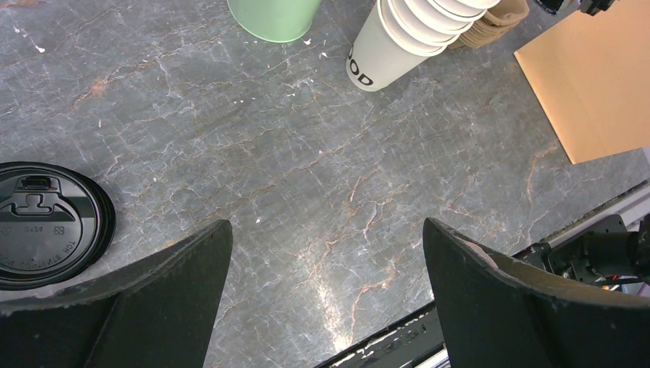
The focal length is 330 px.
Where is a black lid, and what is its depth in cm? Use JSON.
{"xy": [57, 211], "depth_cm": 25.4}
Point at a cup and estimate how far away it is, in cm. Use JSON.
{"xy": [382, 57], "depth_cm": 34.9}
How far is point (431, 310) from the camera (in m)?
0.399
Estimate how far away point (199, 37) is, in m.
0.362
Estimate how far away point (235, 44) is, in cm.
37.6
